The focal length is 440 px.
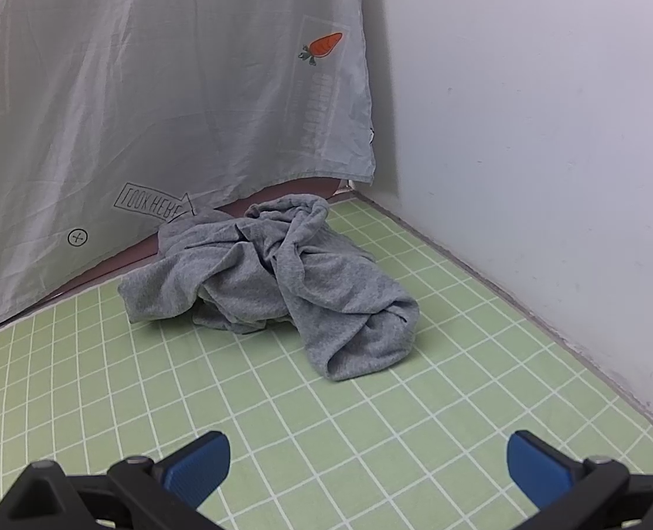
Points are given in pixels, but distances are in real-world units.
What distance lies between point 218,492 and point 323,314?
196mm

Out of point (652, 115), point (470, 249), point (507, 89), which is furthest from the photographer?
point (470, 249)

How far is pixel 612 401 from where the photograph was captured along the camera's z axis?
335 millimetres

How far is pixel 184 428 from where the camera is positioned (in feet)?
1.201

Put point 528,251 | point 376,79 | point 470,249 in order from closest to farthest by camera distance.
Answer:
point 528,251 → point 470,249 → point 376,79

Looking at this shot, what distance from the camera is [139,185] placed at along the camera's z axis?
57.2 cm

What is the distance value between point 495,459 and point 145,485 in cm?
31.1

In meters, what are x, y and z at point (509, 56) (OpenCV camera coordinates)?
(0.170, -0.211, 0.368)

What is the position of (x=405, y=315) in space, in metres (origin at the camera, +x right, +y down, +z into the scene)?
(0.074, 0.047, 0.404)

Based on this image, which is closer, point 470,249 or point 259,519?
point 259,519

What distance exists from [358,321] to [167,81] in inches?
15.78

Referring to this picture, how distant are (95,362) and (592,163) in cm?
55.5

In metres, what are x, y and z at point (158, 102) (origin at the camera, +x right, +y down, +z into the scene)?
(-0.225, -0.221, 0.527)

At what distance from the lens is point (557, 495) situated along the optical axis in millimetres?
81

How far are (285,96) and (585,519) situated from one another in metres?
0.635

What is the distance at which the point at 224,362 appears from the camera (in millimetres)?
434

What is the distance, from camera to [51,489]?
6.7 centimetres

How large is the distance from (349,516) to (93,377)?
1.064 ft

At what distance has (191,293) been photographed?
0.433 meters

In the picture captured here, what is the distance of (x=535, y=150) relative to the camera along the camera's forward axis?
38.2cm

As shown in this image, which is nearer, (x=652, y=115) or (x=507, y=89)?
(x=652, y=115)

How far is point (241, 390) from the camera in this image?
401 mm
